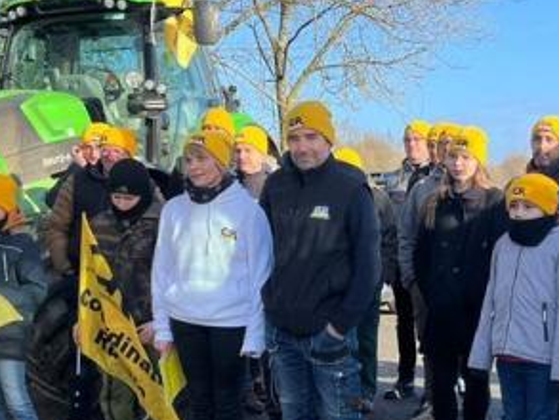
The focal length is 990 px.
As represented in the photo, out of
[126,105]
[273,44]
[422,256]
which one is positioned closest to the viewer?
[422,256]

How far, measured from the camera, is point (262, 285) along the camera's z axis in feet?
15.2

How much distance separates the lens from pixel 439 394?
5272mm

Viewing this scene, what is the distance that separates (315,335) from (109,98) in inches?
163

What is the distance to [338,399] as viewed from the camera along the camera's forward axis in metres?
4.39

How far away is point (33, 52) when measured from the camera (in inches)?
327

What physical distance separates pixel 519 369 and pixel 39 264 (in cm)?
266

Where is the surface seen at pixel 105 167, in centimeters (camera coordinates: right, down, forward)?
(-99, -24, 582)

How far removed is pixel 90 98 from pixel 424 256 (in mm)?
3489

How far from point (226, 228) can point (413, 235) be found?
5.40ft

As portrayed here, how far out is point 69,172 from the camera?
593 centimetres

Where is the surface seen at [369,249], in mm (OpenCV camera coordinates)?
(402, 175, 4397)

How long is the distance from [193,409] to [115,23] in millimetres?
4230

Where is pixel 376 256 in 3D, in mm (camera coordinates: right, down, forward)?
(439, 211, 4419)

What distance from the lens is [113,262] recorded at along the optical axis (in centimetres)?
536

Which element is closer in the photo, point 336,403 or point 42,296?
point 336,403

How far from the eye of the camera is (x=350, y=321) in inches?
170

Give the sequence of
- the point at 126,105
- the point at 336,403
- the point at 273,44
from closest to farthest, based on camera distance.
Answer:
the point at 336,403 < the point at 126,105 < the point at 273,44

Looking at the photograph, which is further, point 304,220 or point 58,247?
point 58,247

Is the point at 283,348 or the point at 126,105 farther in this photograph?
the point at 126,105

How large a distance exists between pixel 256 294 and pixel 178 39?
4.15 metres

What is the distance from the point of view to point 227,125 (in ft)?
16.1

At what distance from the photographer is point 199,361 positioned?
4.69 meters
